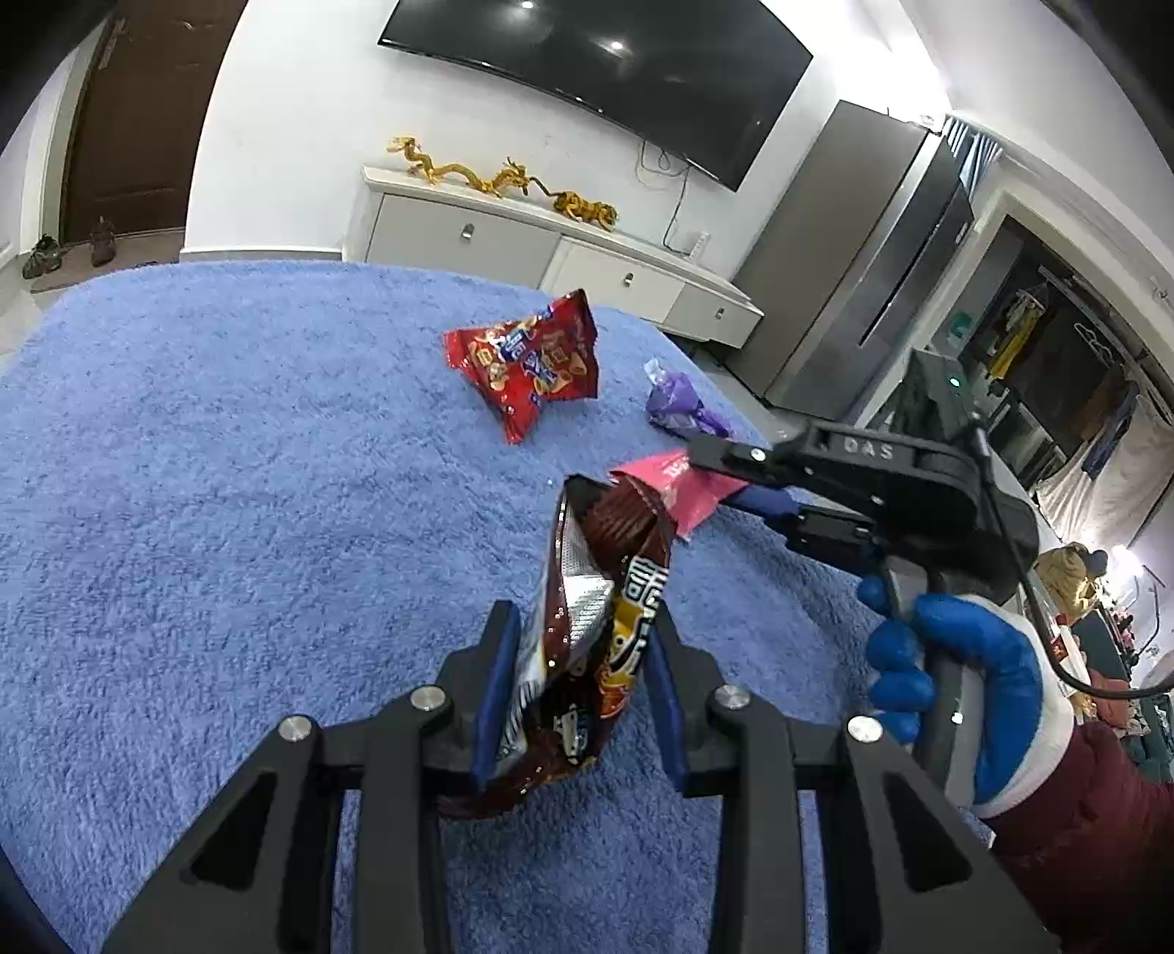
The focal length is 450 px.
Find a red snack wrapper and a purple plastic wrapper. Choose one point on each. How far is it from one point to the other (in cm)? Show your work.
Red snack wrapper: pixel (536, 359), depth ≈ 24.2 cm
Purple plastic wrapper: pixel (674, 405), depth ≈ 28.8 cm
Offset across the image ≈ 8.8 cm
Depth offset = 28.8 - 24.2 = 4.6 cm
Straight-line distance = √(offset across the image² + depth offset²) = √(8.8² + 4.6²) = 9.9 cm
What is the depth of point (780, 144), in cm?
152.2
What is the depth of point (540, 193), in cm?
131.5
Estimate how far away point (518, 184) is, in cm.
122.5
